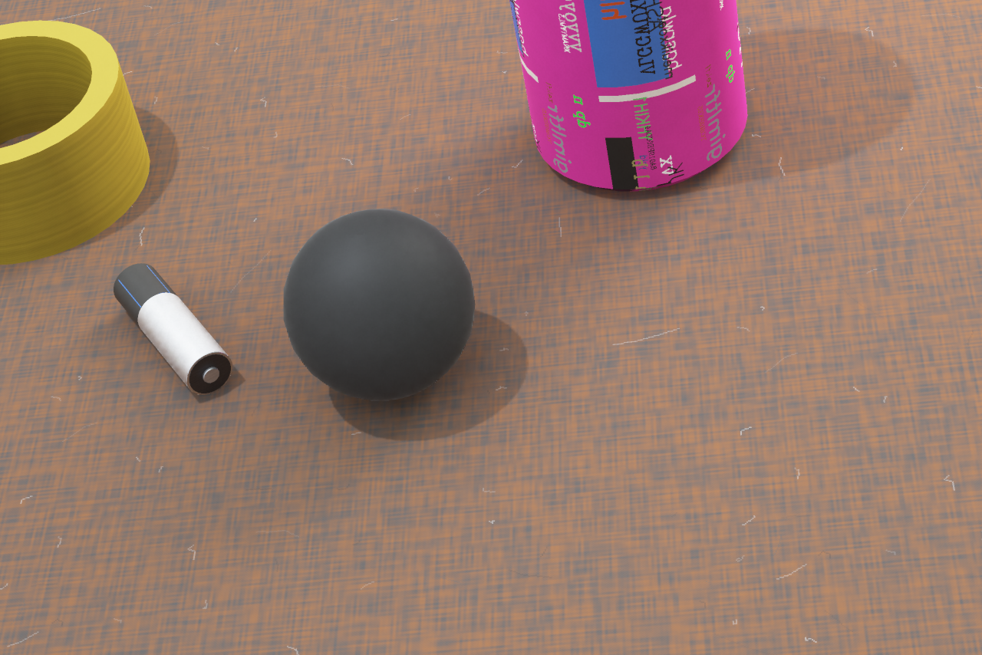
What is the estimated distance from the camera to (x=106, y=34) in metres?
0.997

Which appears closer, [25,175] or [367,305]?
[367,305]

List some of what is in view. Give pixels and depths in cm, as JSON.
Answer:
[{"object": "battery", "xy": [173, 329], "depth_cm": 81.4}]

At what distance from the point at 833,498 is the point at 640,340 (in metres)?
0.103

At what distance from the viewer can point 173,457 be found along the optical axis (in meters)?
0.790

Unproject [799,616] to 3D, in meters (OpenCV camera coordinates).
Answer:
(0.095, 0.089, 0.694)

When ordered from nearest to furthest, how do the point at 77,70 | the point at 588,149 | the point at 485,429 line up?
the point at 485,429, the point at 588,149, the point at 77,70

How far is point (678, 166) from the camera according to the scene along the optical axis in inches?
33.27

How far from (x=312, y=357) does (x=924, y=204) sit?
23.5cm

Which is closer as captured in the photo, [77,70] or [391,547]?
[391,547]

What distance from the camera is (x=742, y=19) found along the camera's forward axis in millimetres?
930

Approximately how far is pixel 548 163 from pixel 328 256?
0.141 metres

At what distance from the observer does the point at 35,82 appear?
0.933m

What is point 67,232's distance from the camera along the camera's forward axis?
0.882 metres

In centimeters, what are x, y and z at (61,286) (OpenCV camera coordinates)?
(-16.6, -1.6, 87.1)

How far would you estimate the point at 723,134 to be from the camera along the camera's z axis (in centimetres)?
85.0

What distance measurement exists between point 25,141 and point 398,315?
0.198m

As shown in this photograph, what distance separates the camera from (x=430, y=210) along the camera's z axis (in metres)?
0.869
